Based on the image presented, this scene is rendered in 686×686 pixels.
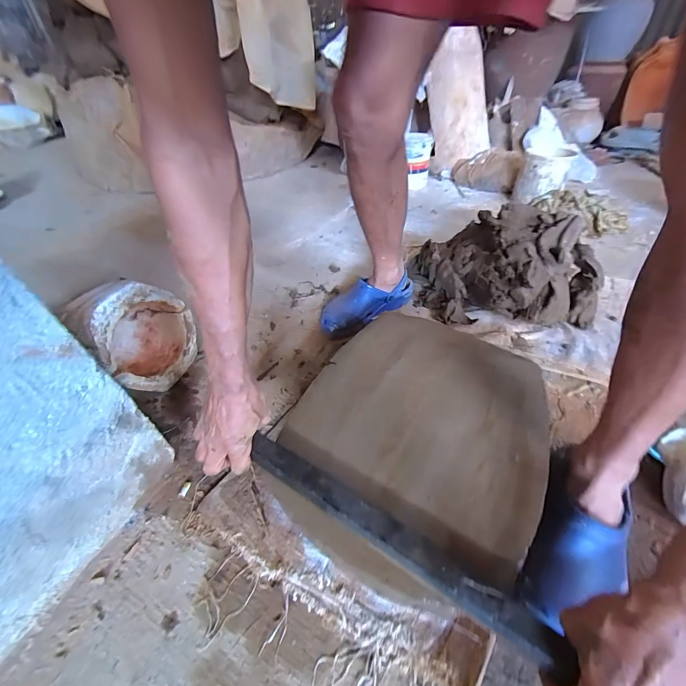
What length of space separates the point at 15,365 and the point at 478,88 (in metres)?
1.801

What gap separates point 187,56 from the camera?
0.217m

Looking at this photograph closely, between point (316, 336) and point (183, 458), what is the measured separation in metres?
0.367

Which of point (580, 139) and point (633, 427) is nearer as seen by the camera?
point (633, 427)

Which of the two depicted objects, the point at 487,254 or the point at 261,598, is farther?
the point at 487,254

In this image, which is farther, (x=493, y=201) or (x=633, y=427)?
(x=493, y=201)

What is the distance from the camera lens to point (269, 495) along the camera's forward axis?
50.8 centimetres

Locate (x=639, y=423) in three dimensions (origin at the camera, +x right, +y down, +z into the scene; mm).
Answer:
(326, 88, 357)

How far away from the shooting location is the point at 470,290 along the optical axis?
0.749m

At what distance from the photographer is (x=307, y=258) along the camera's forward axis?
102.7 centimetres

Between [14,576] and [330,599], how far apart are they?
0.366 meters

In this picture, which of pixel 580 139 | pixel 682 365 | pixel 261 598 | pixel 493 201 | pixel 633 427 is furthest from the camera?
pixel 580 139

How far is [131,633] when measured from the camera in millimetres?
401

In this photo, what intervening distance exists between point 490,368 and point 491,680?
1.272ft

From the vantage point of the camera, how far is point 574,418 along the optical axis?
1.931ft

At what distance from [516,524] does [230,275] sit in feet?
1.415

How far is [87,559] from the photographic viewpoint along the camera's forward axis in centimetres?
44.9

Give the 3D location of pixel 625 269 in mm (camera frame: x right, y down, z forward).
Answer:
(880, -230, 1014)

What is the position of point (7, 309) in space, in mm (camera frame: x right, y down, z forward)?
(-305, -31, 295)

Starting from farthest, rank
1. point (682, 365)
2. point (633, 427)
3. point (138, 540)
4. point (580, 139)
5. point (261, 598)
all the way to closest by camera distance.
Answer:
point (580, 139) > point (138, 540) > point (261, 598) > point (633, 427) > point (682, 365)

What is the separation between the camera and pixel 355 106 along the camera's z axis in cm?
40.4

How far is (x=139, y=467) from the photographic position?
19.22 inches

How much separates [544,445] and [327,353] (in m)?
0.436
